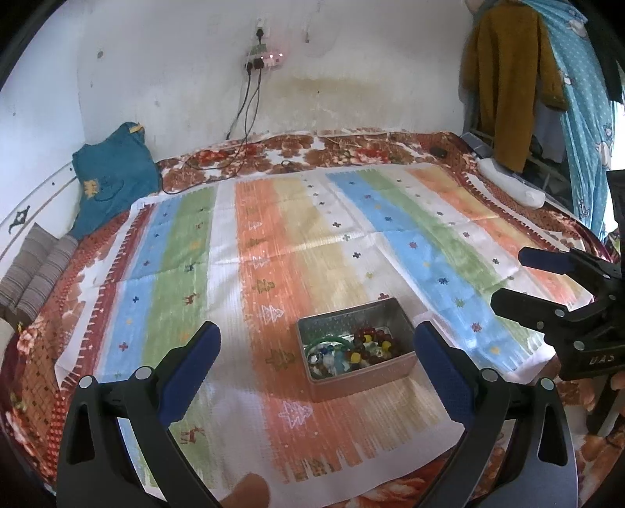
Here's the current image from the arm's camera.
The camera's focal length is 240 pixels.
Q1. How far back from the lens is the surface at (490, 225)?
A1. 0.597 metres.

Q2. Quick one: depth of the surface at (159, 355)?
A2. 0.292 metres.

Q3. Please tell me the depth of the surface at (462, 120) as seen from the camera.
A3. 1.105 metres.

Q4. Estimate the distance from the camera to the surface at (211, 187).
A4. 0.734 metres.

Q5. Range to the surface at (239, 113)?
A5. 0.905 metres.

